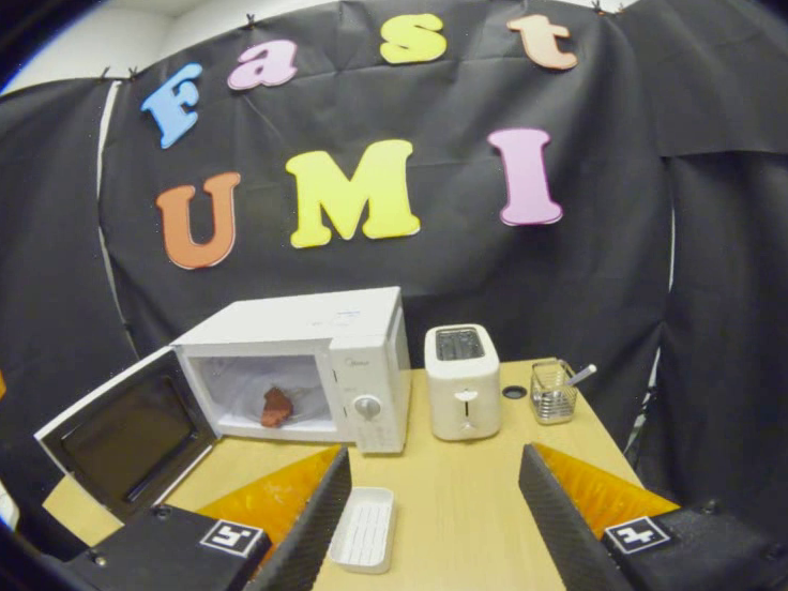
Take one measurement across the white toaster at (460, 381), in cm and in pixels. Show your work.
Actual span ≈ 11.4 cm
Endpoints: (429, 385), (499, 378)
Apparent span = √((499 − 429)² + (385 − 378)²) = 70 px
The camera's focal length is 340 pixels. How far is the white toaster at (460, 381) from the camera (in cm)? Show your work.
Distance from the camera = focal length × actual span ÷ apparent span = 340 × 11.4 ÷ 70 = 55.4 cm
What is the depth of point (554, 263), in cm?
84.8
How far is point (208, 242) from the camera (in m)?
0.833
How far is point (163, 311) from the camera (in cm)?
90.1
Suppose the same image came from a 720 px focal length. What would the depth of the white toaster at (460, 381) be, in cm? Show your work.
Distance from the camera = focal length × actual span ÷ apparent span = 720 × 11.4 ÷ 70 = 117.3 cm
